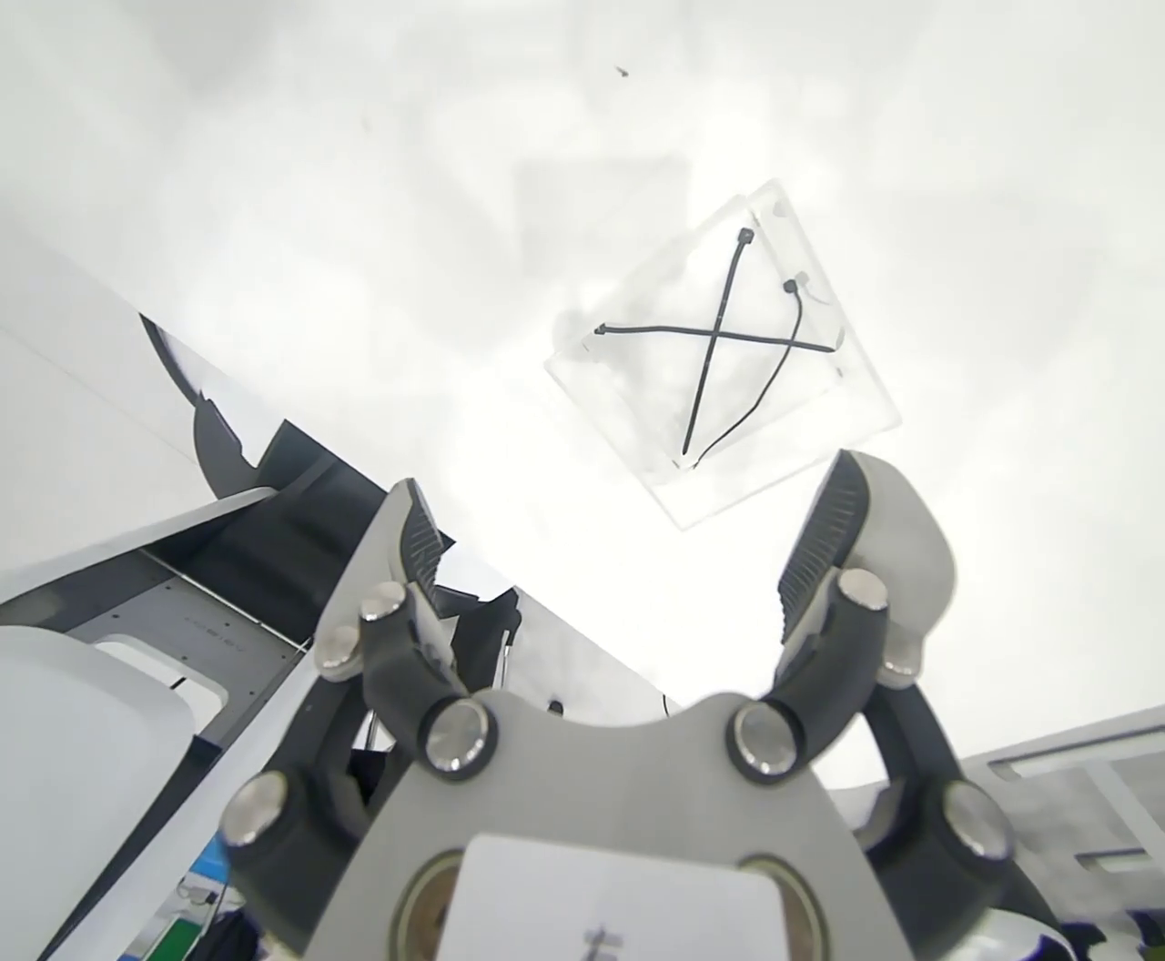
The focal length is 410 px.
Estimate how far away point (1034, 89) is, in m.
0.128
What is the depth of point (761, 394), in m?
0.187
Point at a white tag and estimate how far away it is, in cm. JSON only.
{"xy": [523, 899], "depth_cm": 4.5}
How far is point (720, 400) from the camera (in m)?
0.190
